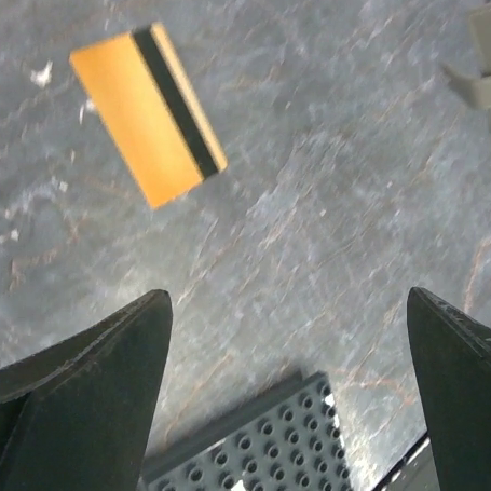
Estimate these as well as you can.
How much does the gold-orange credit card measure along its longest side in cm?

8.6 centimeters.

